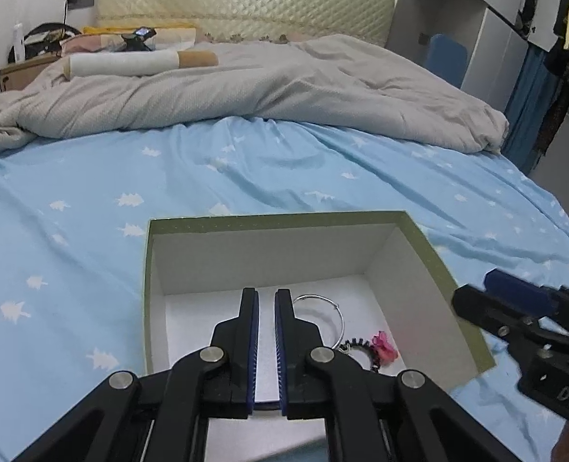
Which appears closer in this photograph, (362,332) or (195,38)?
(362,332)

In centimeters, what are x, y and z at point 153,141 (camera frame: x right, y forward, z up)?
(-23.9, 48.6, 16.4)

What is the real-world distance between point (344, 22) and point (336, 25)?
0.065 metres

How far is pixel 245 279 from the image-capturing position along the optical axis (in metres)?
0.295

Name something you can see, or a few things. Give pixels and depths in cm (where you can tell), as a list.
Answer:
- grey duvet [246,100]: 57.5 cm
- pink clip [383,346]: 28.0 cm
- box [271,222]: 24.5 cm
- bangle [319,297]

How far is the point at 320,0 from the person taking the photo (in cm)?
131.4

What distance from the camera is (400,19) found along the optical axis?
1.508 meters

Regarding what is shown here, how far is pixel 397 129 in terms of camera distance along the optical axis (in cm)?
69.3

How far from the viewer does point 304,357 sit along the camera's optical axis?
0.078 metres

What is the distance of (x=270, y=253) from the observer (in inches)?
10.72

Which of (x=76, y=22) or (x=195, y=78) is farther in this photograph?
(x=76, y=22)

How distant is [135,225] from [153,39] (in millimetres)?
1070

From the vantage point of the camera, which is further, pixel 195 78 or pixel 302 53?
pixel 302 53

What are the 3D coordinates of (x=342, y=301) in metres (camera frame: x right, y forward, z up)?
(0.066, 0.327, -0.080)

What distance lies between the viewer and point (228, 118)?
561 millimetres

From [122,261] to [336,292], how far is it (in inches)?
9.75

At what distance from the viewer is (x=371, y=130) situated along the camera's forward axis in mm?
681

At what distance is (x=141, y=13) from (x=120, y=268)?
151.9 cm
